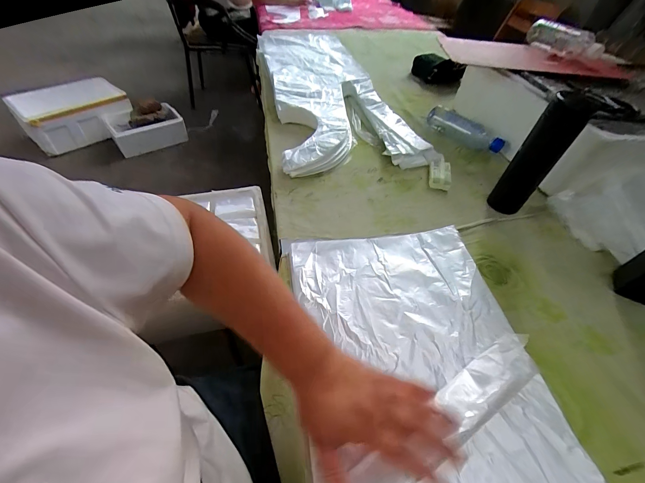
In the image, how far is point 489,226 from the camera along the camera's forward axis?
57.2cm

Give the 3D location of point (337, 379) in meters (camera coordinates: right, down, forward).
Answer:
(0.016, 0.144, 0.305)

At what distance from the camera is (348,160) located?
69.8 centimetres

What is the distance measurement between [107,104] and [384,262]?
1865mm

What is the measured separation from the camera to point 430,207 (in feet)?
1.939

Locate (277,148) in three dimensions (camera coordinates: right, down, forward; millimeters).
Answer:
(-132, -273, 857)

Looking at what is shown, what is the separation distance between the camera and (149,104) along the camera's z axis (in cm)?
160.0

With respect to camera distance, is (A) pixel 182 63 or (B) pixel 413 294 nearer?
(B) pixel 413 294

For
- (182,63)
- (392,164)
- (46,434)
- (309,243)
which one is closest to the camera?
(46,434)

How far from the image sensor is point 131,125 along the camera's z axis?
1.628 meters

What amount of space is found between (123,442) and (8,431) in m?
0.062

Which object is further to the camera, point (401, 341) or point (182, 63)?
point (182, 63)

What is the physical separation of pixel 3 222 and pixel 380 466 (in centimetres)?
35.7

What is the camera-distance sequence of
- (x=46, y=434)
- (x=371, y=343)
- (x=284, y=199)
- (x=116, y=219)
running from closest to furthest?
(x=46, y=434) < (x=116, y=219) < (x=371, y=343) < (x=284, y=199)

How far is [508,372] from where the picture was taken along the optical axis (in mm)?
355

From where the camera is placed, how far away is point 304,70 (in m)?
0.991

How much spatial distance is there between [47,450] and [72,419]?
0.056 feet

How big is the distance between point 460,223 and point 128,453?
569 millimetres

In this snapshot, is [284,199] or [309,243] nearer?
[309,243]

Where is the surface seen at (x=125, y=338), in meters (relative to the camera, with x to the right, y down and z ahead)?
(-0.148, 0.073, 0.219)

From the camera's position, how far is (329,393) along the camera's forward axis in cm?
29.7

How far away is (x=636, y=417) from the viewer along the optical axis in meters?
0.362

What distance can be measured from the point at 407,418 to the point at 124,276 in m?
0.297
